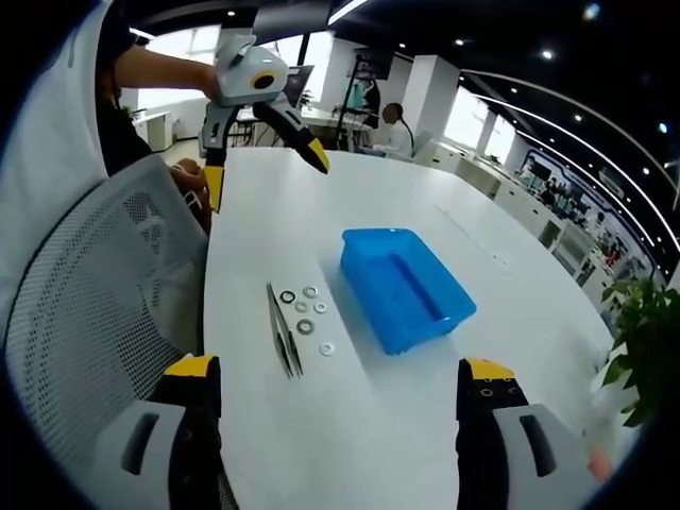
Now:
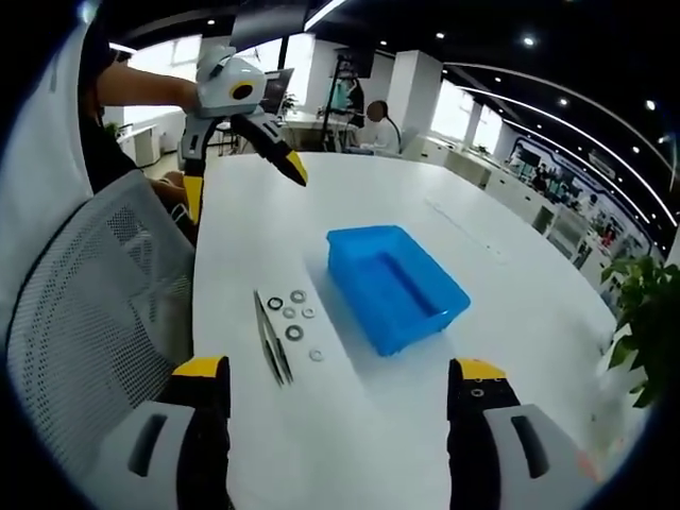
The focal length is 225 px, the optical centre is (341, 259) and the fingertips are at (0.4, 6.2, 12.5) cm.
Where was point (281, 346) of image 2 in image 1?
[292, 340]
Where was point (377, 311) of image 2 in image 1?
[389, 311]
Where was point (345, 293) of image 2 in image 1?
[357, 291]
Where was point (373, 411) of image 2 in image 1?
[378, 407]
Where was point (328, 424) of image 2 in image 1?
[335, 418]
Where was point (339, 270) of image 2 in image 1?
[351, 268]
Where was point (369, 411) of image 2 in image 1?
[374, 407]
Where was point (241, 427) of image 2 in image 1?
[248, 418]
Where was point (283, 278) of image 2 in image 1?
[296, 273]
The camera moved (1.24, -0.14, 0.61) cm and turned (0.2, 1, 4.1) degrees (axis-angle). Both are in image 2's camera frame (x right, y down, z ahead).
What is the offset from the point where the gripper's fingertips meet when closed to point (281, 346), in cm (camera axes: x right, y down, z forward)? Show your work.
Match in image 1: (292, 340)
Lens distortion: too large to triangulate
Depth ≈ 20.6 cm
Right of the camera ≈ -6.0 cm
Down from the camera ≈ 8.6 cm
From the fingertips = (right, down, depth) - fingertips = (-6.0, 8.6, 20.6) - (0.4, 6.2, 12.5) = (-6.4, 2.4, 8.1) cm
Between the fingers? no
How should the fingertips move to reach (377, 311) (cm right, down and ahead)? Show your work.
Match in image 1: (389, 311)
Lens distortion: small
Corrected for the turn = (389, 311) rotated by (-0.2, -1, -4.1) degrees = (389, 308)
Parallax in x = 389 - 377 = 12 px
Pixels from centre = 389 - 341 = 48 px
Depth = (focal length * move right - pixels from centre * move ahead) / parallax = (225 * 1.24 - 48 * 0.61) / 12 = (279 - 29.28) / 12 = 249.72 / 12 = 20.8 cm
Right of the camera = (x - centre x) * depth / focal length = (377 - 341) * 20.8 / 225 = 3.3 cm
Down from the camera = (y - centre y) * depth / focal length = (311 - 259) * 20.8 / 225 = 4.8 cm
From the fingertips = (right, down, depth) - fingertips = (3.3, 4.8, 20.8) - (0.4, 6.2, 12.5) = (2.9, -1.4, 8.3) cm
Between the fingers? no
